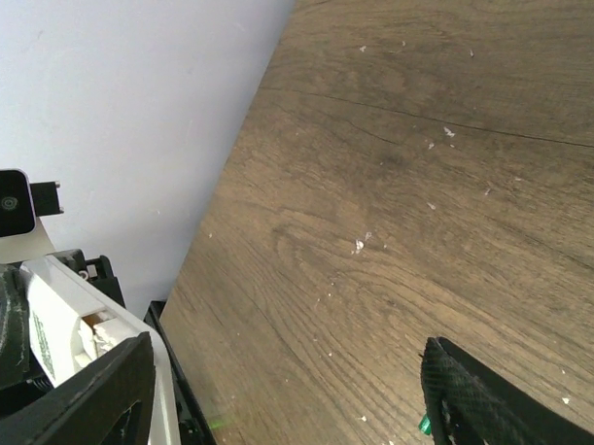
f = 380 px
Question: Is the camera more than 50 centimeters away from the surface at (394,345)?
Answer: No.

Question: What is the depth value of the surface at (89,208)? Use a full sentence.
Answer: The photo places the surface at (89,208) at a depth of 63.5 centimeters.

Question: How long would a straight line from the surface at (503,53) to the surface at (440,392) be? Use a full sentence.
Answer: The direct distance between the surface at (503,53) and the surface at (440,392) works out to 34.8 centimeters.

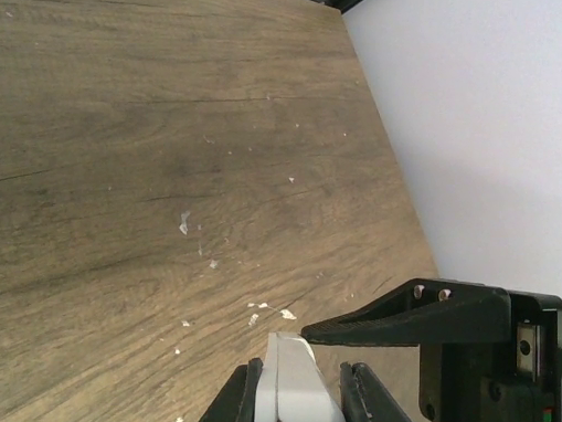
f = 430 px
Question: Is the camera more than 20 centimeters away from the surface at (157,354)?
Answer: Yes.

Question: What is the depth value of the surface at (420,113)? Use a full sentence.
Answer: The photo places the surface at (420,113) at a depth of 78.5 centimeters.

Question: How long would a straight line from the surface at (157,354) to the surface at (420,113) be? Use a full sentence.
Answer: The direct distance between the surface at (157,354) and the surface at (420,113) works out to 64.0 centimeters.

